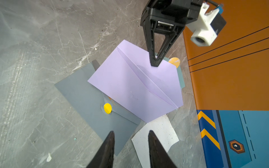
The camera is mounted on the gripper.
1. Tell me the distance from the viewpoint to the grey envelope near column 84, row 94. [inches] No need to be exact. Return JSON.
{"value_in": 9}
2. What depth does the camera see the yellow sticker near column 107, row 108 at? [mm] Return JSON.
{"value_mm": 252}
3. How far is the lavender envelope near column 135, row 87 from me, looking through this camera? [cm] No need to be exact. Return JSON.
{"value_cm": 22}
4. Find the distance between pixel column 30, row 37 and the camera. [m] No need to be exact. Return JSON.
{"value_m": 0.20}
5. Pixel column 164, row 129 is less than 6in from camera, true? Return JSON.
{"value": false}
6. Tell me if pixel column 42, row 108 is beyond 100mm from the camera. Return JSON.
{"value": true}
